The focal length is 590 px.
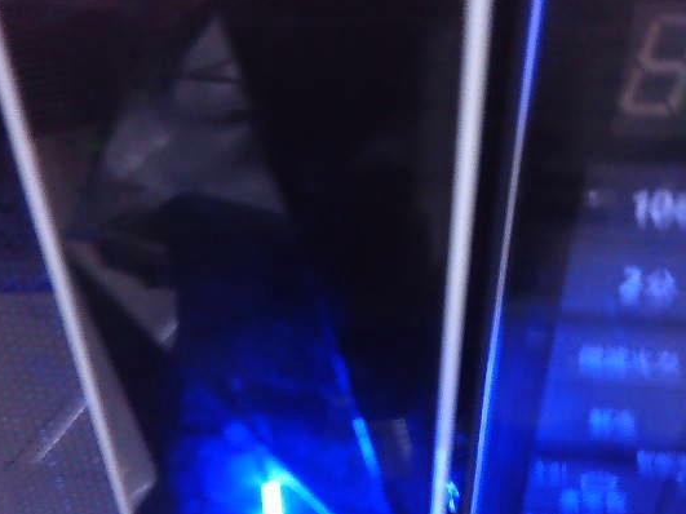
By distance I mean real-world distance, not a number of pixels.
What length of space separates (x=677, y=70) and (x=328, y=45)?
0.166 feet

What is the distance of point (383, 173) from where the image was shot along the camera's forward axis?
75 millimetres

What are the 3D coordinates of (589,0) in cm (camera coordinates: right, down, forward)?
(3.4, -3.6, 8.1)

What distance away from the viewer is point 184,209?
3.05 inches

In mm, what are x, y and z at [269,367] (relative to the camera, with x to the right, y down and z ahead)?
(-10, 16, 83)

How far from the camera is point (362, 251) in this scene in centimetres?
7.8

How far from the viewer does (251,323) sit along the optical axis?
82 millimetres

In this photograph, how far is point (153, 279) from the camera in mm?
80

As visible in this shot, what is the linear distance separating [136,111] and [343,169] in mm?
27

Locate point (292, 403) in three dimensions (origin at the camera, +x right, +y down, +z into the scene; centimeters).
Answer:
(-0.7, 2.1, 8.5)

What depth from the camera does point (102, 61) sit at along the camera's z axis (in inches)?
2.87

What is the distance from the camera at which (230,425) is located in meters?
0.09

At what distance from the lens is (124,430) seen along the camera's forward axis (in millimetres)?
89

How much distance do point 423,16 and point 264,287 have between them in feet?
0.13

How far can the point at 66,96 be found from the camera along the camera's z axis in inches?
2.97

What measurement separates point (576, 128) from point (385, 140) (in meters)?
0.03

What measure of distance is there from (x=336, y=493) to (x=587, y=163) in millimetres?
63

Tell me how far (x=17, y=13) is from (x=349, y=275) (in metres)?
0.05
